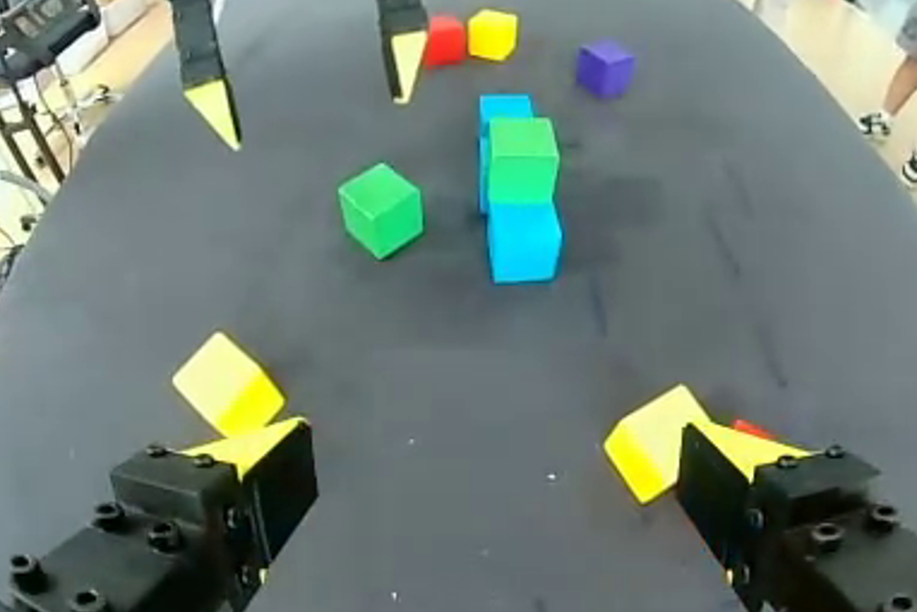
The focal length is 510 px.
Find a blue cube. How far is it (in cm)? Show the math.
Pixel: (524, 229)
Endpoints: (525, 205), (525, 282)
Apparent size = 282 - 205 = 77 px
Physical size ≈ 3.6 cm
Depth = focal length · physical size / apparent size = 510 · 3.6 / 77 = 23.8 cm
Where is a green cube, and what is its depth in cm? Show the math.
Pixel: (380, 200)
Endpoints: (360, 175), (405, 243)
Apparent size = √((405 - 360)² + (243 - 175)²) = 82 px
Physical size ≈ 4.1 cm
Depth = focal length · physical size / apparent size = 510 · 4.1 / 82 = 25.5 cm
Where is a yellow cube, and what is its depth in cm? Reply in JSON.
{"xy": [224, 385], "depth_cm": 16.6}
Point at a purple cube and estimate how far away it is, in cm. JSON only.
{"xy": [608, 63], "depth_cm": 34.3}
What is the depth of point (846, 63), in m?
2.172
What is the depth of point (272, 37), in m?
0.419
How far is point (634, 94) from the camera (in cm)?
36.8
